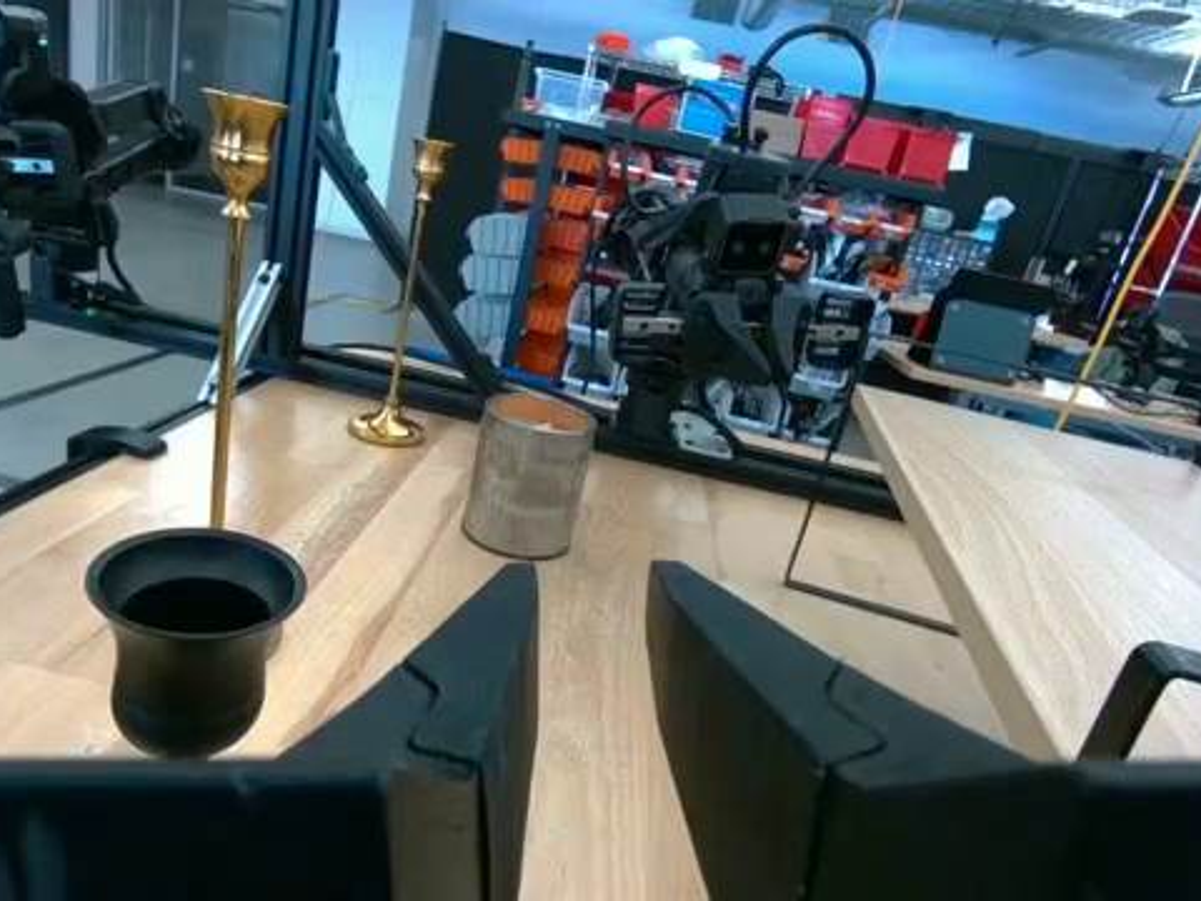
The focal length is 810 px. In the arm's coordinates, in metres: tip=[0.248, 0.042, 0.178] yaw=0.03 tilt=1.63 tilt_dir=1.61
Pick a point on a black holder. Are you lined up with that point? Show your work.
Black holder: pixel (193, 589)
Spot straight below the gripper: below the picture
Offset right in the picture ≈ -0.063 m
Offset up in the picture ≈ 0.030 m
Picture right, in the arm's axes = (cos(yaw), sin(yaw)) = (cos(0.03), sin(0.03)) = (1.000, 0.030)
Picture up, in the arm's axes = (-sin(yaw), cos(yaw)) = (-0.030, 1.000)
Move = offset right × picture right + offset up × picture up = -0.063 × (1.000, 0.030) + 0.030 × (-0.030, 1.000) = (-0.064, 0.028) m
Target = tip + move = (0.248, 0.042) + (-0.064, 0.028) = (0.184, 0.070) m
Length of the move = √((-0.064)² + 0.028²) = 0.070 m
Lined up (within 0.02 m)? 0.070 ≥ 0.02, so no
